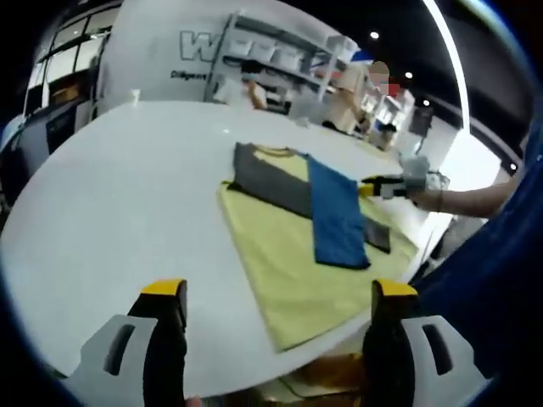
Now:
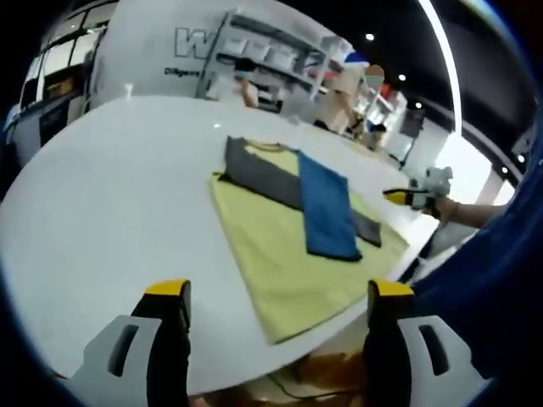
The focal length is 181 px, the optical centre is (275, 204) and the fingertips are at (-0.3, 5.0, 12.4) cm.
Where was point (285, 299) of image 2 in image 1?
[293, 308]
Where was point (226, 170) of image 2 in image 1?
[235, 178]
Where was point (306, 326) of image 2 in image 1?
[314, 333]
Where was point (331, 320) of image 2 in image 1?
[339, 327]
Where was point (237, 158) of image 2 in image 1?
[245, 166]
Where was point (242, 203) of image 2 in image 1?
[252, 212]
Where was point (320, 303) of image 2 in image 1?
[328, 312]
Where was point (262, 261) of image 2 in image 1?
[271, 272]
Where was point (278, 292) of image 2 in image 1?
[287, 302]
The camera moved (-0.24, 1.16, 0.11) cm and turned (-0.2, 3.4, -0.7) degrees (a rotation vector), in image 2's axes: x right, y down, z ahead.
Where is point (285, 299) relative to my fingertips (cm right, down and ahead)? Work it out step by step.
In image 1: (293, 308)
Lens distortion: too large to triangulate
Estimated depth ≈ 15.8 cm
Right of the camera ≈ 0.9 cm
Down from the camera ≈ 9.2 cm
Offset = (right, down, depth) - fingertips = (0.9, 9.2, 15.8) - (-0.3, 5.0, 12.4) = (1.2, 4.2, 3.4) cm
Between the fingers? no
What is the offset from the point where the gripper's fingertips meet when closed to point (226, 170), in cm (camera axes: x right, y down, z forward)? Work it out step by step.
In image 1: (235, 178)
Lens distortion: small
Without the rotation = (235, 178) rotated by (0.2, -3.4, 0.7) degrees = (224, 176)
Parallax in y = 176 - 170 = 6 px, too small to triangulate
Estimated depth ≈ 29.3 cm
Right of the camera ≈ -8.2 cm
Down from the camera ≈ -5.7 cm
Offset = (right, down, depth) - fingertips = (-8.2, -5.7, 29.3) - (-0.3, 5.0, 12.4) = (-7.9, -10.7, 16.9) cm
Between the fingers? no
